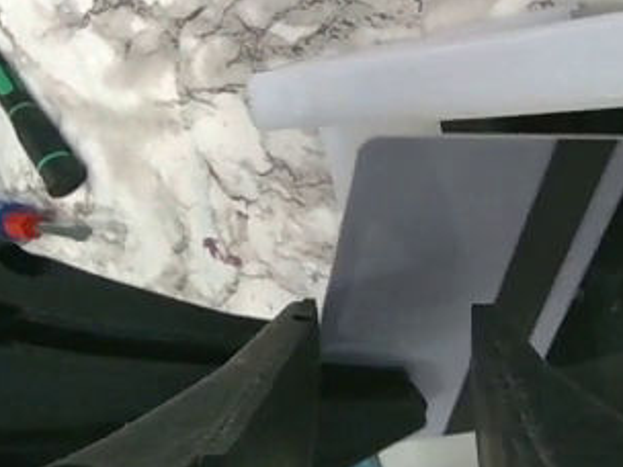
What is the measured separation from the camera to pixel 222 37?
0.281m

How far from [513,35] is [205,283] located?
10.28 inches

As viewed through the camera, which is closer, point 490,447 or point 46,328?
point 490,447

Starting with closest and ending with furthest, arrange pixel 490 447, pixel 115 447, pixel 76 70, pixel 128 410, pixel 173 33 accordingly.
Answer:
pixel 115 447 → pixel 490 447 → pixel 128 410 → pixel 173 33 → pixel 76 70

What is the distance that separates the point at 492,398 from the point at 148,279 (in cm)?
29.5

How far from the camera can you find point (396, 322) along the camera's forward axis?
0.512 feet

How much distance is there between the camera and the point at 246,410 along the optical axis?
3.83 inches

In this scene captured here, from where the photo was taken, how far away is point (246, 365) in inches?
4.44

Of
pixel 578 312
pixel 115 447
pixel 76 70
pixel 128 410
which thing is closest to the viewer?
pixel 115 447

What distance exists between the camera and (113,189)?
383mm

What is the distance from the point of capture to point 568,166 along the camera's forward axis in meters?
0.145

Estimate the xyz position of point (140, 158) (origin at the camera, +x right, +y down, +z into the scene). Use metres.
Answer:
(-0.071, -0.032, 0.353)

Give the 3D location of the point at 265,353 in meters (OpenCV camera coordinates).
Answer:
(-0.006, 0.017, 0.119)

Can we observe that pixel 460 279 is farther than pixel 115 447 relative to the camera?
Yes

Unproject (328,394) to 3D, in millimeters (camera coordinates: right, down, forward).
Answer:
(4, 30, 154)

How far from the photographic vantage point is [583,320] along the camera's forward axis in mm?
182

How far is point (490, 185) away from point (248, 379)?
0.059 metres

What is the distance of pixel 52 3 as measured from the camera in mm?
366

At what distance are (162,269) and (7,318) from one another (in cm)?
23.2

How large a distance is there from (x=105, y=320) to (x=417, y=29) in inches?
4.56

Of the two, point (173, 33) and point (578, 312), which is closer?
point (578, 312)

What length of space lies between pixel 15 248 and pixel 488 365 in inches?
3.42

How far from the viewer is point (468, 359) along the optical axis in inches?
6.62
